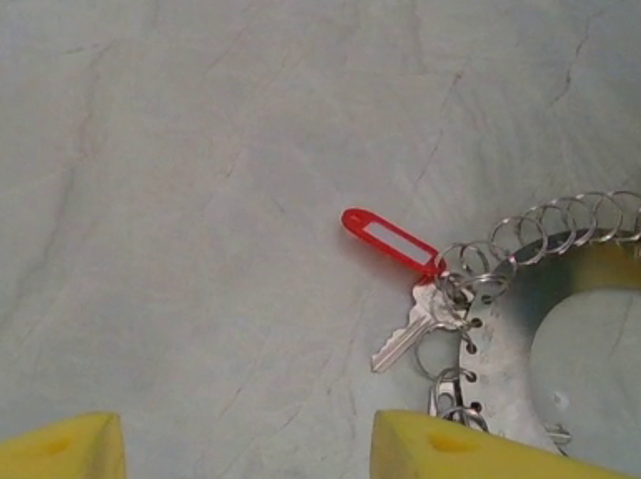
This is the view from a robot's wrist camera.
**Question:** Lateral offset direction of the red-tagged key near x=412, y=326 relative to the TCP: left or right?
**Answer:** Horizontally, the red-tagged key near x=412, y=326 is offset from the gripper to the right.

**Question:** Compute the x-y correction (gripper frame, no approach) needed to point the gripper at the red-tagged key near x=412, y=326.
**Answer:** In the end effector's frame, pointing the fingers straight at the red-tagged key near x=412, y=326 calls for a shift of 7.1 centimeters right and 9.4 centimeters down.

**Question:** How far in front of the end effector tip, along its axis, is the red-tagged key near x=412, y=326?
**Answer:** Moving straight along its axis, the tool tip reaches the level of the red-tagged key near x=412, y=326 after 15.1 centimeters.

